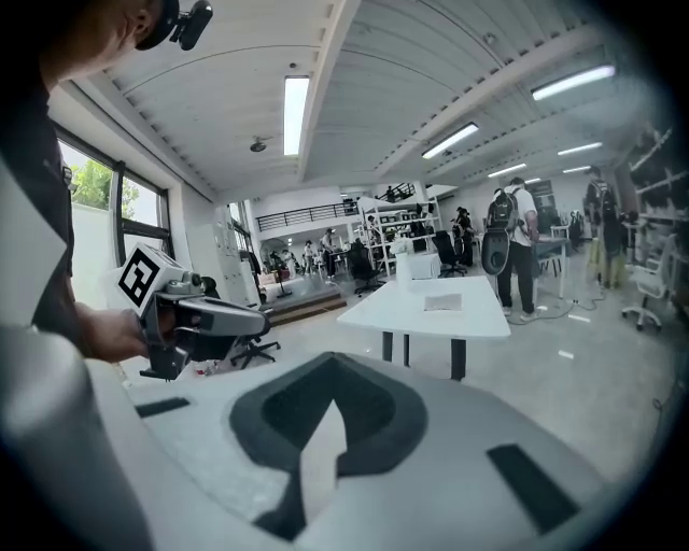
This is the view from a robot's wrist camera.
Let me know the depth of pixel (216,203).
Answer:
Depth: 2.74 meters.
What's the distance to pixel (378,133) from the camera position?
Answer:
About 2.19 meters.
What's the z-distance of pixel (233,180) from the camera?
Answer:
I'd say 2.49 meters.
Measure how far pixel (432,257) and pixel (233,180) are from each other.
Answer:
About 3.89 meters apart.
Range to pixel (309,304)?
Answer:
3.23 meters, roughly.
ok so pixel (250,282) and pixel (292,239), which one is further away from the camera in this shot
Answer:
Pixel (292,239) is the more distant one.
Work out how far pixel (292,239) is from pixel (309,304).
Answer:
It's about 2.18 meters.
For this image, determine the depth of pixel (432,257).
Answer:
I'd estimate 2.53 meters.
